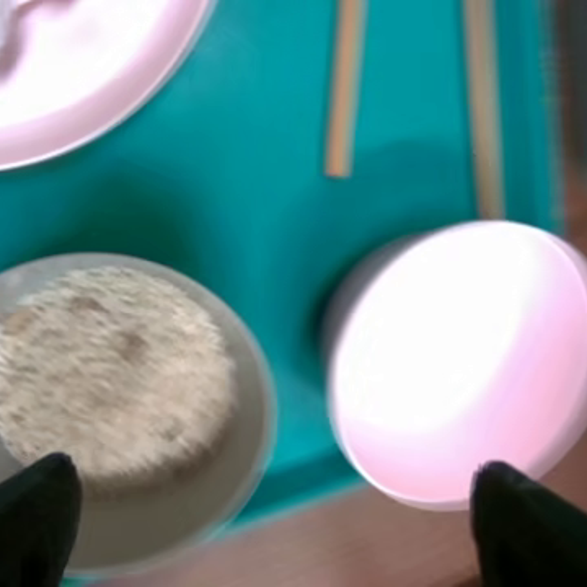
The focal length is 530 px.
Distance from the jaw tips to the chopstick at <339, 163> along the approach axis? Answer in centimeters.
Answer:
Approximately 14.9 centimeters.
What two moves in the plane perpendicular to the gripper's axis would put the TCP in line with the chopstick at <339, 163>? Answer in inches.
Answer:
Right 1.0 inches, up 1.0 inches.
